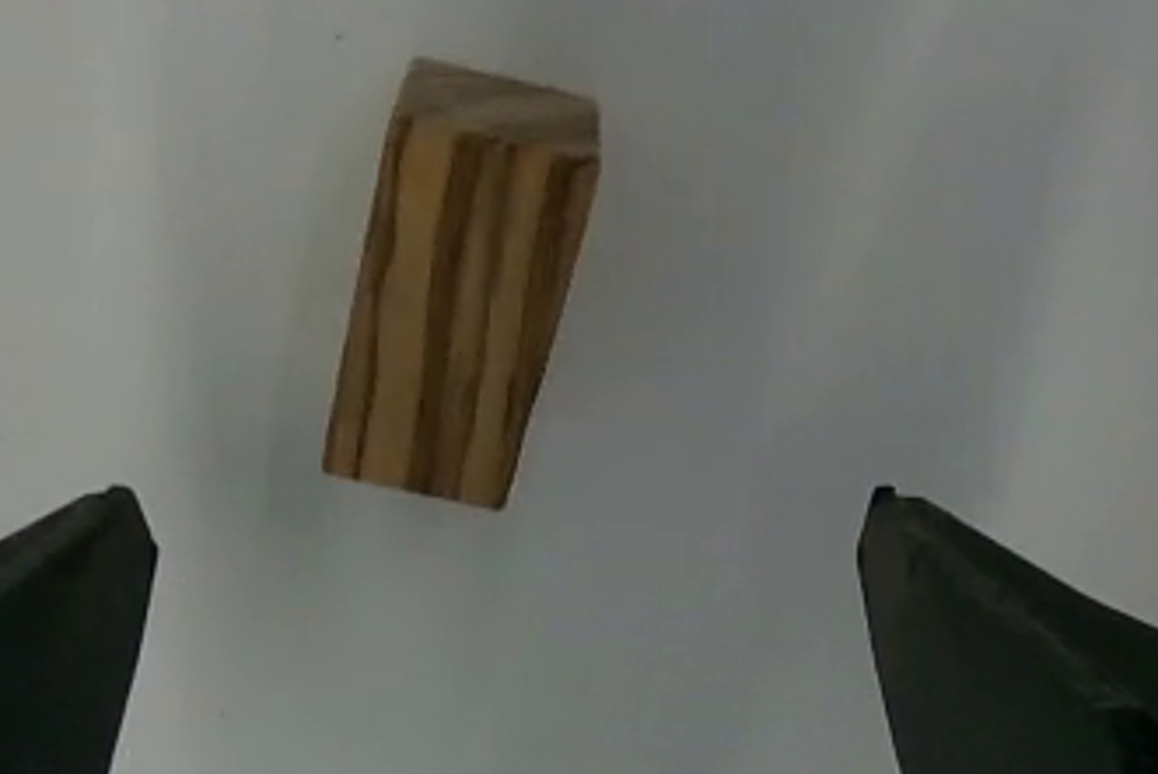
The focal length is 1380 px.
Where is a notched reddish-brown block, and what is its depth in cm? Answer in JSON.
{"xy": [488, 180], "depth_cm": 18.7}
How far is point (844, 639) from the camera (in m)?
0.260
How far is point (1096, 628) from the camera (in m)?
0.102
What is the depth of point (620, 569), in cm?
25.3
